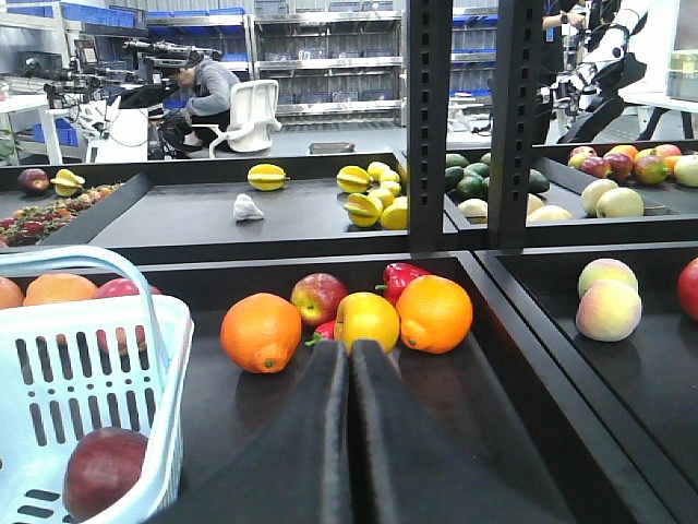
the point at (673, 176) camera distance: 1394 millimetres
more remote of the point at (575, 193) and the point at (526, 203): The point at (575, 193)
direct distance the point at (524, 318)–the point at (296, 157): 1038 millimetres
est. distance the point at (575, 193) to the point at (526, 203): 631 millimetres
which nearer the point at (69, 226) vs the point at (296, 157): The point at (69, 226)
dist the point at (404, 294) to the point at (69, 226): 753 millimetres
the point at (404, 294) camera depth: 678 millimetres
